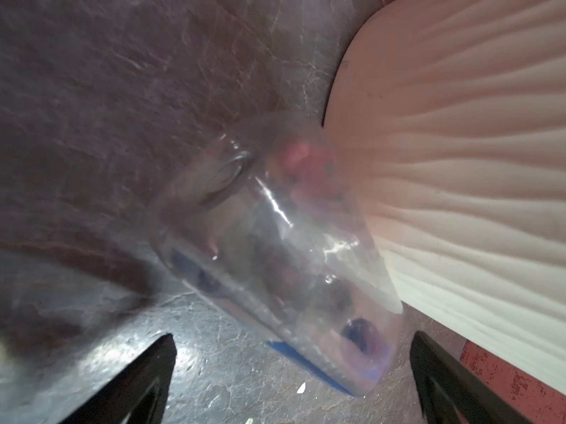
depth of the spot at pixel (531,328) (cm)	9
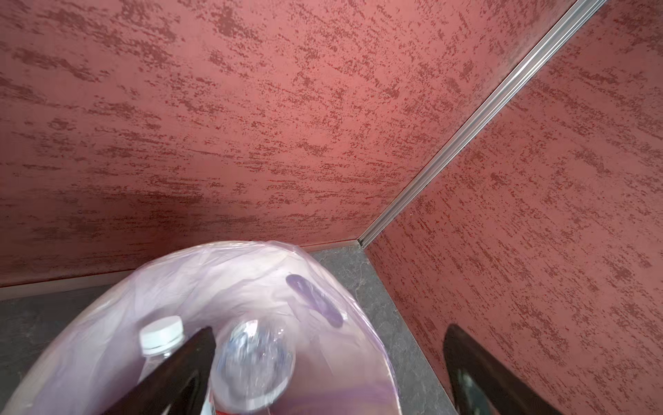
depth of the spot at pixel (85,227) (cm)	33
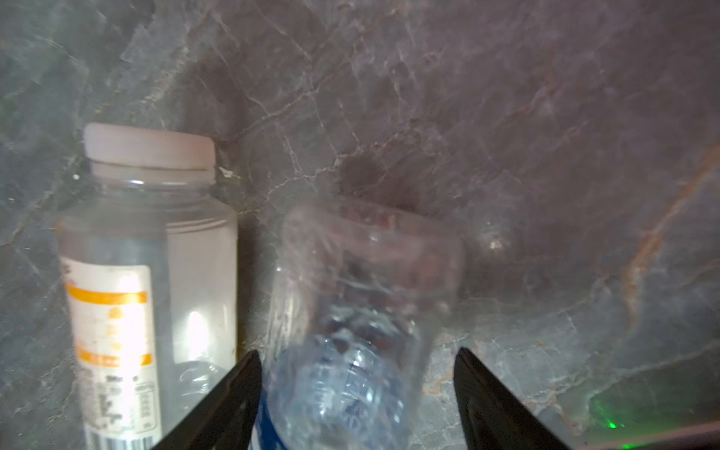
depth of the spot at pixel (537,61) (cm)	10
